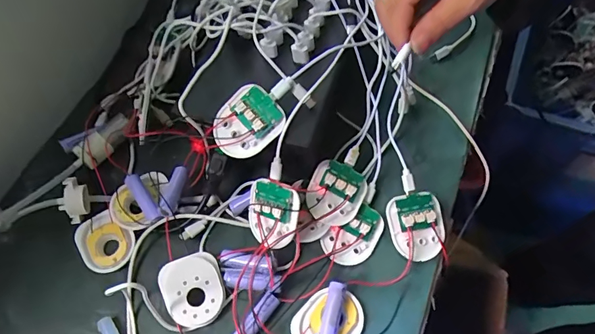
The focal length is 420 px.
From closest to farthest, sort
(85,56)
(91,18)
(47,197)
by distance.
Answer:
(47,197) → (91,18) → (85,56)

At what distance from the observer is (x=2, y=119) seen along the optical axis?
84.2cm

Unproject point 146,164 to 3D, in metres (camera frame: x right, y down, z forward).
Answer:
(-0.156, -0.002, 0.437)

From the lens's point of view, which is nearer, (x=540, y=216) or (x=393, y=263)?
(x=393, y=263)

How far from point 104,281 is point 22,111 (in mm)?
691

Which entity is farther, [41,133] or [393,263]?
[41,133]

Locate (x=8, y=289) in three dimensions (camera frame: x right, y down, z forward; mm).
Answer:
(-256, 109, 375)

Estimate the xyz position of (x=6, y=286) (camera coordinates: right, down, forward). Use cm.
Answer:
(-25.9, 10.6, 37.6)

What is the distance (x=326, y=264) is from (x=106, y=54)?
80.3 cm

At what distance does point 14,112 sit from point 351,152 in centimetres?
80.3

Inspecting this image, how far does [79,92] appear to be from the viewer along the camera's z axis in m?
1.035

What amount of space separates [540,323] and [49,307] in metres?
1.064

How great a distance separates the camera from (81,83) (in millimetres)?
1021

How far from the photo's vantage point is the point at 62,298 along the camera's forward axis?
0.374 meters

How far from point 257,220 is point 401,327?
5.87 inches

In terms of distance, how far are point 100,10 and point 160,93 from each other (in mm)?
413

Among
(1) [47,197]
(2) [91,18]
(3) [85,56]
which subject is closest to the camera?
(1) [47,197]

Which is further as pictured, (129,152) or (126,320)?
(129,152)

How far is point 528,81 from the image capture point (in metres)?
0.936

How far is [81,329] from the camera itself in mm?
362

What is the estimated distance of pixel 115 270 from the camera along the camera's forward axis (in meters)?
0.379

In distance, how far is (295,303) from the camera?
35.6cm

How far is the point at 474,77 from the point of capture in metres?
0.449
